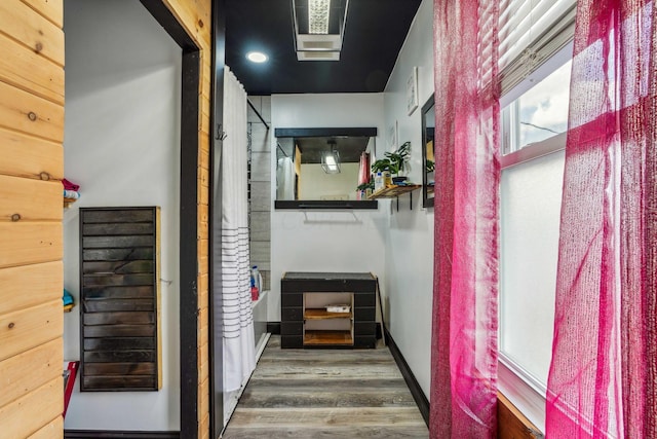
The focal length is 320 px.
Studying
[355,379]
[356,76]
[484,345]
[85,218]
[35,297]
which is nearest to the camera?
[35,297]

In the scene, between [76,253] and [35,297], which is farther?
[76,253]

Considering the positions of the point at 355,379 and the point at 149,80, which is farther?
the point at 355,379

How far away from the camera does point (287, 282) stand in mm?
2867

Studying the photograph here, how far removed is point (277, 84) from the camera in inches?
121

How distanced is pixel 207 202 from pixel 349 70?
1863mm

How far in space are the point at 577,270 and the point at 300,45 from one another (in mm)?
2036

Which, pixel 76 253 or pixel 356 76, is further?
pixel 356 76

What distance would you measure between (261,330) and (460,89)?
8.89 feet

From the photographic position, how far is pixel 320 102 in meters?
3.31

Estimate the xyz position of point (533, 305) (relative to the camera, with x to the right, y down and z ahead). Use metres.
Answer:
(0.67, 0.28, 1.04)

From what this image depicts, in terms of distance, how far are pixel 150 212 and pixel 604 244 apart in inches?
68.0

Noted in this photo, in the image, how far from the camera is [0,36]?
0.64 meters

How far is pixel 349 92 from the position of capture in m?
3.29

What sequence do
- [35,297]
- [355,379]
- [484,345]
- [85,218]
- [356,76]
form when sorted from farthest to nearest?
[356,76] → [355,379] → [85,218] → [484,345] → [35,297]

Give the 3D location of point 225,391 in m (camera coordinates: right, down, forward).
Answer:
(-0.60, 1.00, 1.85)

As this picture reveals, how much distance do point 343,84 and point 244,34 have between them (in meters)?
1.11

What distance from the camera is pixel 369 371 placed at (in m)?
2.46

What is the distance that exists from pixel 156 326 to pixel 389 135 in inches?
95.2

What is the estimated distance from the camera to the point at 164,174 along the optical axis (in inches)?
63.9

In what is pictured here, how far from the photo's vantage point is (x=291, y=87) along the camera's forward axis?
124 inches

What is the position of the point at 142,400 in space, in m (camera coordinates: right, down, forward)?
(-0.96, 0.93, 1.63)

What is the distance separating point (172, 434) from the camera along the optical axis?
1620 mm
